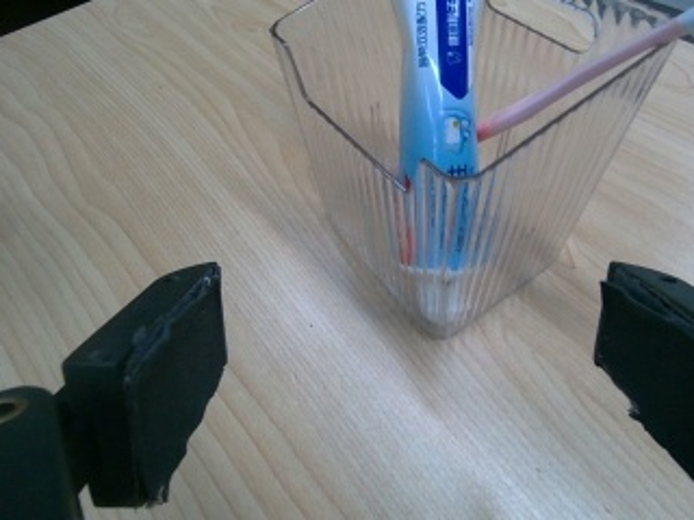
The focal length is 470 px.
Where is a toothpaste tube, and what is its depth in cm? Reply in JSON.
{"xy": [450, 154], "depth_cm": 17.3}
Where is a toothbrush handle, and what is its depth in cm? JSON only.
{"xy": [669, 31], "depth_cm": 13.0}
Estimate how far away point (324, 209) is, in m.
0.250
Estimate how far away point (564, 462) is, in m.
0.178
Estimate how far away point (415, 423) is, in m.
0.191
